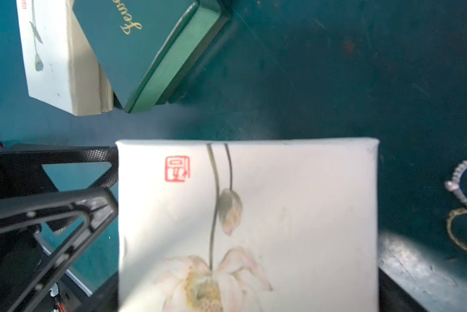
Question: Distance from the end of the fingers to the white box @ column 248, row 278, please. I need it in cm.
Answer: about 2.9 cm

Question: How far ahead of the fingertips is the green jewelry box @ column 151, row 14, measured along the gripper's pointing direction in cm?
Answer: about 8.3 cm

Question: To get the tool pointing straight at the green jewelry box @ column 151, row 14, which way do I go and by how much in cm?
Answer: left by 5.4 cm; up by 9.2 cm

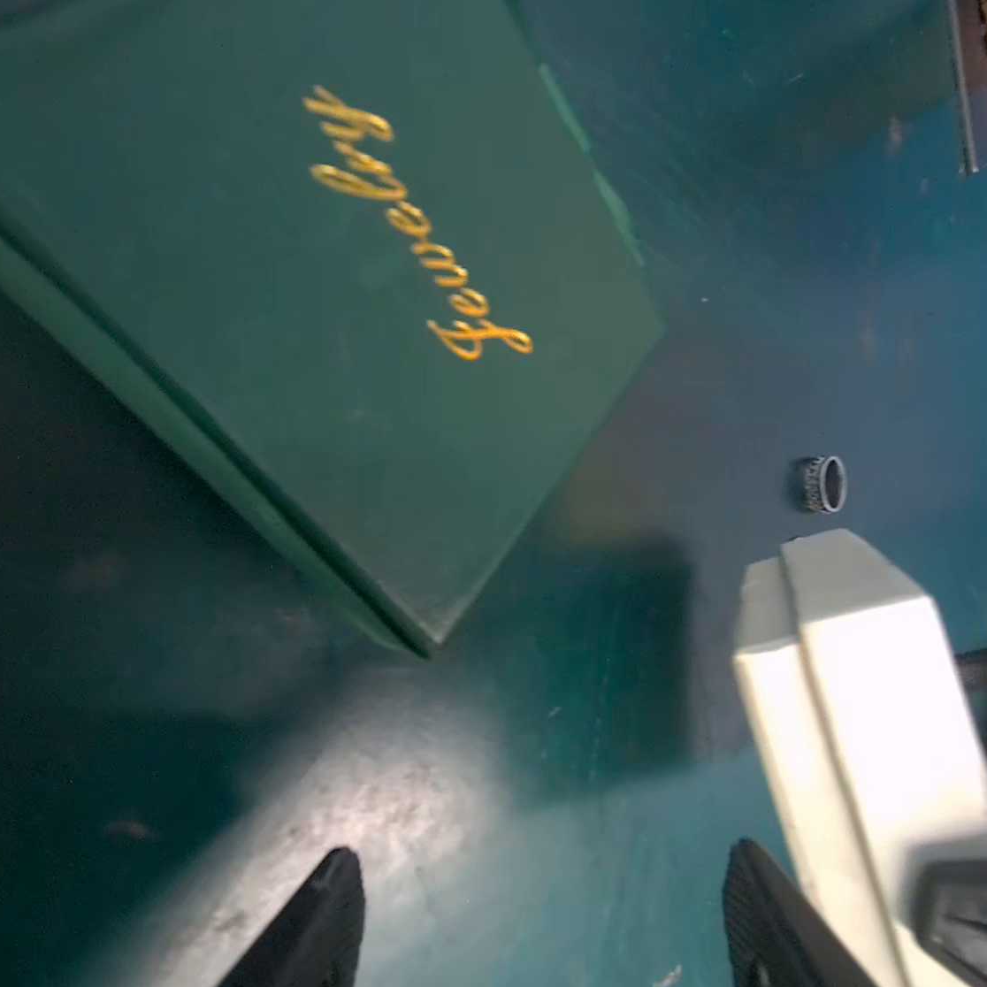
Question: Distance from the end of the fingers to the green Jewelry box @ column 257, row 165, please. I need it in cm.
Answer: about 10.0 cm

